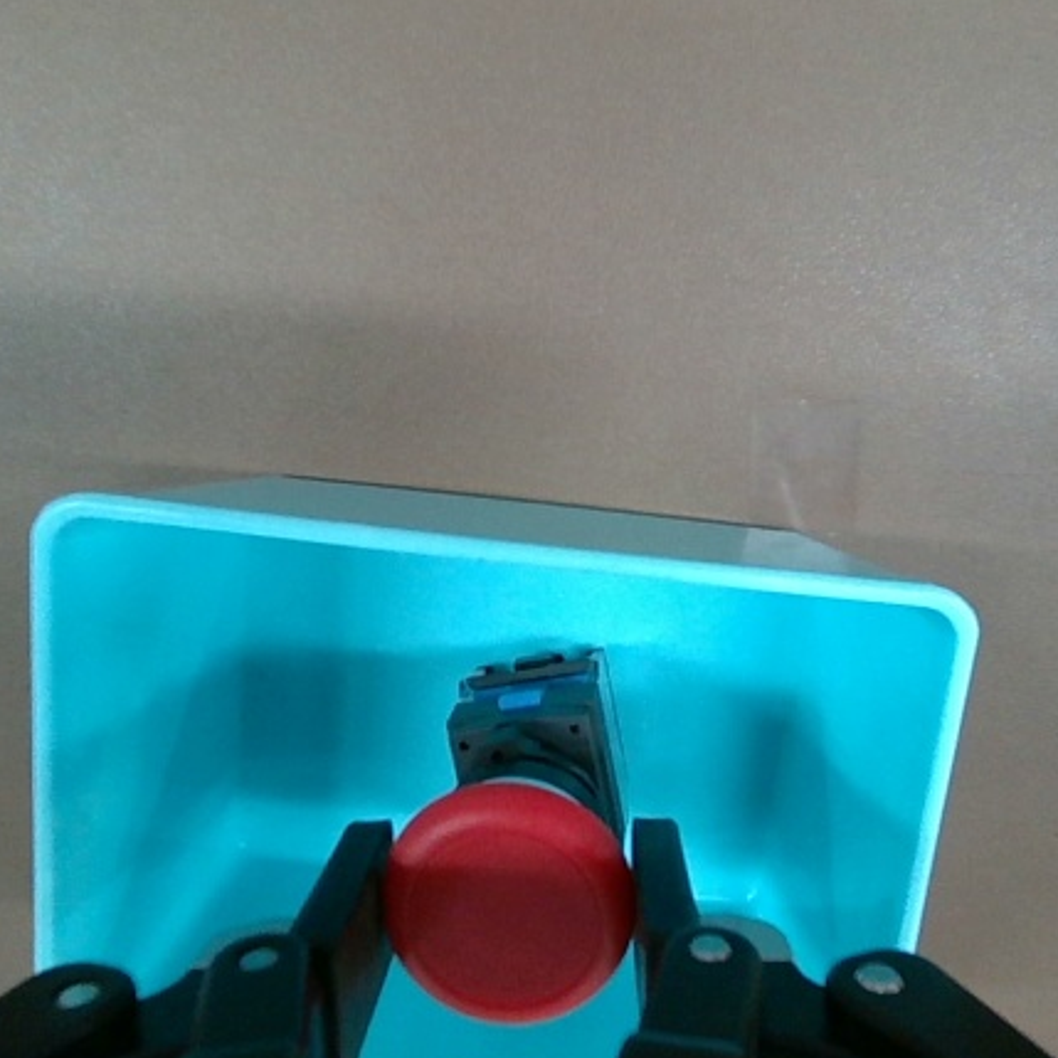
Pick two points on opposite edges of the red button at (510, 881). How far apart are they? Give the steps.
True size ≈ 3.8 cm
Edges: (510, 783), (510, 1022)
Size in pixels = 1022 − 783 = 239 px
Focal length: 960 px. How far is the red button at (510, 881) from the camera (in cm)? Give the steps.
Distance = focal length × true size / size in pixels = 960 × 3.8 / 239 = 15.3 cm
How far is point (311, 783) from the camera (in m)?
0.233
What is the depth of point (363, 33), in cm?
19.5
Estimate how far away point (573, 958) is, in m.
0.151
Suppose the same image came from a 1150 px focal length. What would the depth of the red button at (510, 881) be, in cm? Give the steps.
Distance = focal length × true size / size in pixels = 1150 × 3.8 / 239 = 18.3 cm
